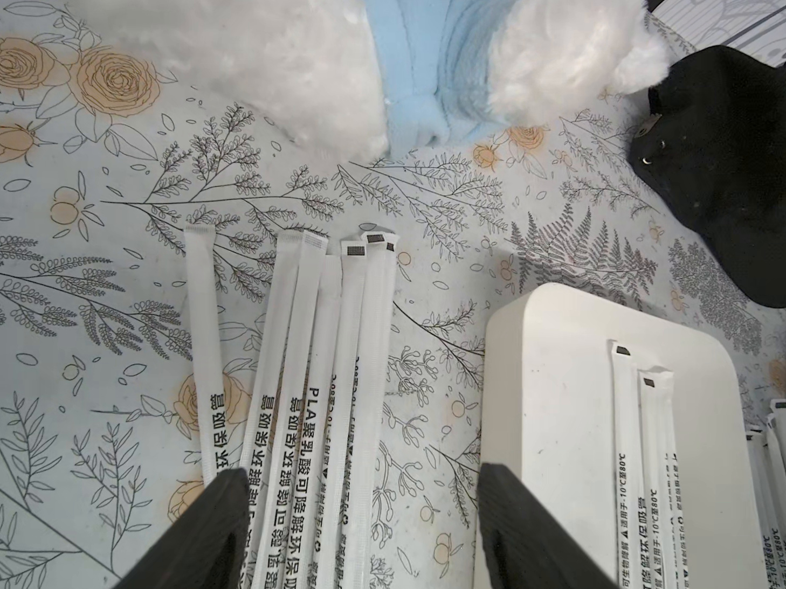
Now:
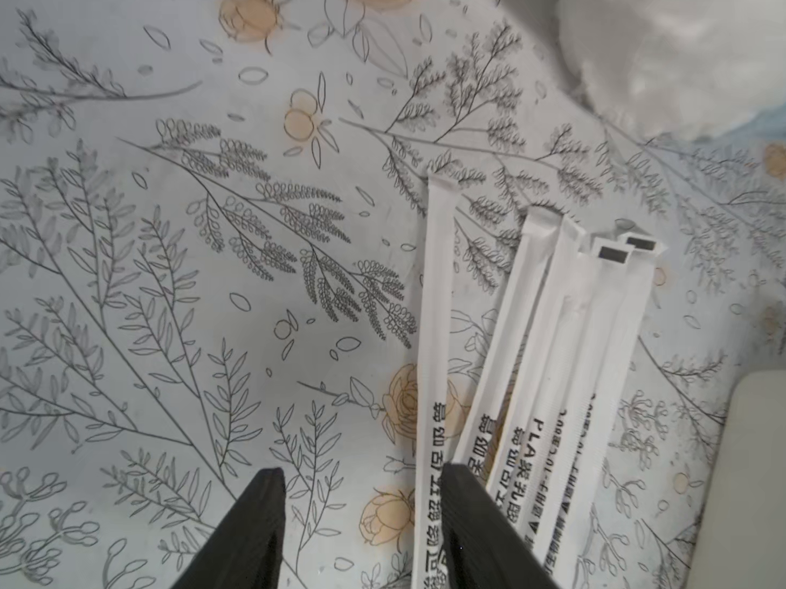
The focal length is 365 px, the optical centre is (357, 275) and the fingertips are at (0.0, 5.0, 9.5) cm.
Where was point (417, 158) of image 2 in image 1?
[176, 215]
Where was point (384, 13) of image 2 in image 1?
[130, 118]
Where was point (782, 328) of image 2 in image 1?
[518, 273]
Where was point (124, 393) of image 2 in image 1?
out of view
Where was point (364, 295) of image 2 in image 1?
[143, 328]
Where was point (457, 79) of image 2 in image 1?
[202, 152]
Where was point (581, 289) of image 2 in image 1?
[335, 281]
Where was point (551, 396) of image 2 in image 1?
[322, 368]
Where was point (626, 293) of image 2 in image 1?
[368, 277]
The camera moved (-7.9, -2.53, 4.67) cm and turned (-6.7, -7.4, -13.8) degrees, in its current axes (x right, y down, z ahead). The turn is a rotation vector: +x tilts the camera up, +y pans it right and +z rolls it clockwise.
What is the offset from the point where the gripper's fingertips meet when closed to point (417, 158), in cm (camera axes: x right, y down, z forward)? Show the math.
Match in image 1: (176, 215)
Lens distortion: small
Without the rotation = (176, 215) rotated by (6.7, 7.4, 13.8) degrees = (250, 139)
Disparity in x = 250 - 417 = -167 px
Pixels from centre = 250 - 357 = -107 px
Depth = (focal length * move right - pixels from centre * move ahead) / disparity = (365 * (-7.9) - (-107) * 4.67) / (-167) = (-2883.5 - (-499.69)) / (-167) = -2383.81 / (-167) = 14.3 cm
Right of the camera ~ 2.4 cm
Down from the camera ~ -4.3 cm
Offset = (right, down, depth) - fingertips = (2.4, -4.3, 14.3) - (0.0, 5.0, 9.5) = (2.4, -9.3, 4.8) cm
Between the fingers? no
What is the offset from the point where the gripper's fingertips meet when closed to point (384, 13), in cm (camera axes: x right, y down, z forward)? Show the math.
Match in image 1: (130, 118)
Lens distortion: small
Without the rotation = (130, 118) rotated by (6.7, 7.4, 13.8) degrees = (226, 31)
Disparity in x = 226 - 384 = -158 px
Pixels from centre = 226 - 357 = -131 px
Depth = (focal length * move right - pixels from centre * move ahead) / disparity = (365 * (-7.9) - (-131) * 4.67) / (-158) = (-2883.5 - (-611.77)) / (-158) = -2271.73 / (-158) = 14.4 cm
Right of the camera ~ 1.1 cm
Down from the camera ~ -9.7 cm
Offset = (right, down, depth) - fingertips = (1.1, -9.7, 14.4) - (0.0, 5.0, 9.5) = (1.1, -14.7, 4.9) cm
Between the fingers? no
